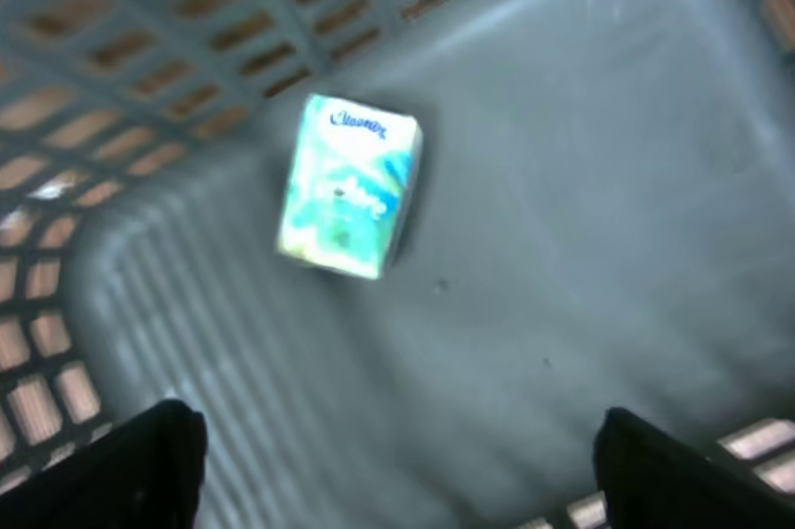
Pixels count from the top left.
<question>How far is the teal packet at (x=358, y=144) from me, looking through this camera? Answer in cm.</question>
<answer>21.9 cm</answer>
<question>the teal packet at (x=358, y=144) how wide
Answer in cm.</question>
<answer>5.4 cm</answer>
